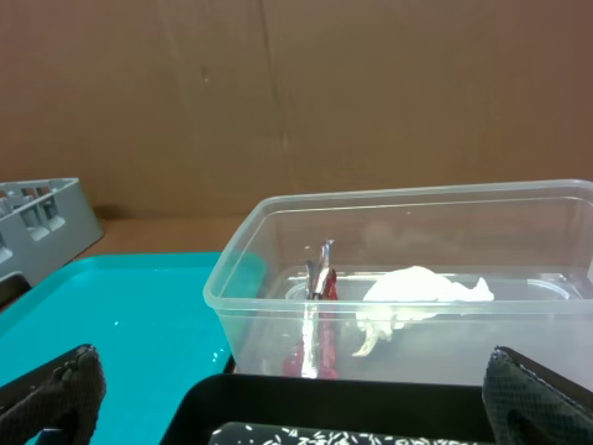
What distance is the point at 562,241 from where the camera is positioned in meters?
0.382

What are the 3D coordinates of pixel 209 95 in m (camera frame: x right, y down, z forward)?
(-0.131, -0.191, 0.600)

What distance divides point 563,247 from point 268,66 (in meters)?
0.424

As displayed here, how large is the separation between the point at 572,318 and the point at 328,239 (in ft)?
0.791

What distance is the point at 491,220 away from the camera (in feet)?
1.293

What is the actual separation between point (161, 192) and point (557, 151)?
0.610m

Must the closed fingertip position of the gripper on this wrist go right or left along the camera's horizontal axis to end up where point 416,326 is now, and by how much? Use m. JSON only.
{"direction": "right", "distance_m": 0.080}

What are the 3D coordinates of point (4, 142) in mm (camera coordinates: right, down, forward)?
(-535, -146, 719)

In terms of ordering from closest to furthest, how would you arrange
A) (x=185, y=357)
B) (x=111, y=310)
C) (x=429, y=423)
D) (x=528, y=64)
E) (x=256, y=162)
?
(x=429, y=423) < (x=185, y=357) < (x=111, y=310) < (x=528, y=64) < (x=256, y=162)

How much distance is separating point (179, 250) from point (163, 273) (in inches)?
2.89

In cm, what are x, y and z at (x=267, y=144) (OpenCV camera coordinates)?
(-4.5, -12.1, 61.7)

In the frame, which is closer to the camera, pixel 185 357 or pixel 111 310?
pixel 185 357

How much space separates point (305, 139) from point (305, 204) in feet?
0.699

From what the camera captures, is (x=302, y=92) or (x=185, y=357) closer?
(x=185, y=357)

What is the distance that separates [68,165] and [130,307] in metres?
0.387

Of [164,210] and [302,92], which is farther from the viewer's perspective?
[164,210]

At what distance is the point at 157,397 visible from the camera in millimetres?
334

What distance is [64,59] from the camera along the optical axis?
0.621m

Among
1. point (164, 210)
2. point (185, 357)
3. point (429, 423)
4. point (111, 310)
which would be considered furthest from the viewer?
point (164, 210)

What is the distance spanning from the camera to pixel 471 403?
0.830 ft

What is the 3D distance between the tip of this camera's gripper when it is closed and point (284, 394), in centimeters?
21.0

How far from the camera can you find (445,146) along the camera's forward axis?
0.566 meters

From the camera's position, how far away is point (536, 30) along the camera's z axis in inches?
19.00

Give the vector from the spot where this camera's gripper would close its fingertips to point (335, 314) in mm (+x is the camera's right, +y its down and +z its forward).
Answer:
(27, 26, 170)

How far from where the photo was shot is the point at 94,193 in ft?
2.391

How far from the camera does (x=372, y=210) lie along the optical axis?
41.2 centimetres

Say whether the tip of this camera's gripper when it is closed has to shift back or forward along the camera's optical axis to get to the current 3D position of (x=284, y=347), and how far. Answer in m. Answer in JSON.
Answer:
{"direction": "forward", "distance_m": 0.201}
